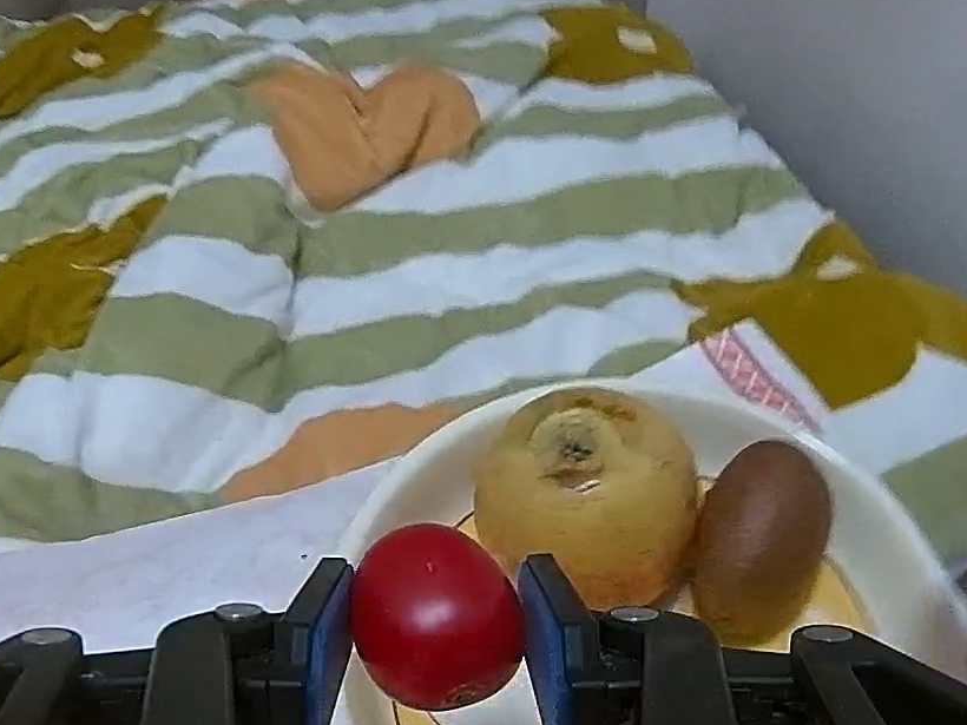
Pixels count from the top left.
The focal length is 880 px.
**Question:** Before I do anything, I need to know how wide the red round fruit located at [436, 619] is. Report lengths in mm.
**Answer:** About 28 mm

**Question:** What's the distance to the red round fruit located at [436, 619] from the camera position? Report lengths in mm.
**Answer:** About 137 mm

